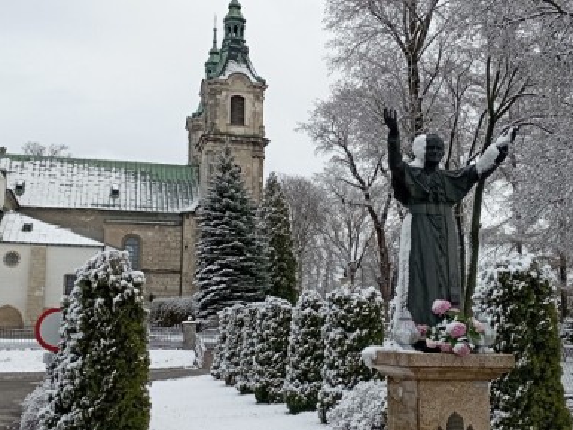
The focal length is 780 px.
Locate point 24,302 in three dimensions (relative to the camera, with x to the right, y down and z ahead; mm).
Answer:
(-15518, 5206, 46480)

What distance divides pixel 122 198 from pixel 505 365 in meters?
54.9

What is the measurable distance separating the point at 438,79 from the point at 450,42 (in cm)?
484

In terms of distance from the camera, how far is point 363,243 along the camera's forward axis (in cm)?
5419

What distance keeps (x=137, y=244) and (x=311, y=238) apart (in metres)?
13.2

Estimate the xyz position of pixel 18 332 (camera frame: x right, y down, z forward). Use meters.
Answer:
(-12.86, 5.65, 37.66)

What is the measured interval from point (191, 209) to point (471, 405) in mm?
52814

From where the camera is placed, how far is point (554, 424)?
9.48 meters

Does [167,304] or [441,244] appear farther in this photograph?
[167,304]

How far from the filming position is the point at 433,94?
23999 millimetres

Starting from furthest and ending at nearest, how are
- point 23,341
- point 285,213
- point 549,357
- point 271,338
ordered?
point 285,213
point 23,341
point 271,338
point 549,357

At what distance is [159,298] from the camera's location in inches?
2039

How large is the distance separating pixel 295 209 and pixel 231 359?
37.5 meters

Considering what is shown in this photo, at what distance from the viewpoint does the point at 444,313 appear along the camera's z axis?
618 centimetres

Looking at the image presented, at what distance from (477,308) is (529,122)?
35.6ft

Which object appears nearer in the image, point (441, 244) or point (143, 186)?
point (441, 244)

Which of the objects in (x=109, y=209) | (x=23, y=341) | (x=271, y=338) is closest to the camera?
(x=271, y=338)

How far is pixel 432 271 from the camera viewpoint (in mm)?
6677

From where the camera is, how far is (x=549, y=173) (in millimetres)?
13169

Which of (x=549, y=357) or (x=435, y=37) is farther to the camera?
(x=435, y=37)

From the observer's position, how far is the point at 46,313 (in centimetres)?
1164

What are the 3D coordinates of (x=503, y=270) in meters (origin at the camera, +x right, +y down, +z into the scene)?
(2.92, 0.74, 10.37)

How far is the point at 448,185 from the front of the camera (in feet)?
22.7
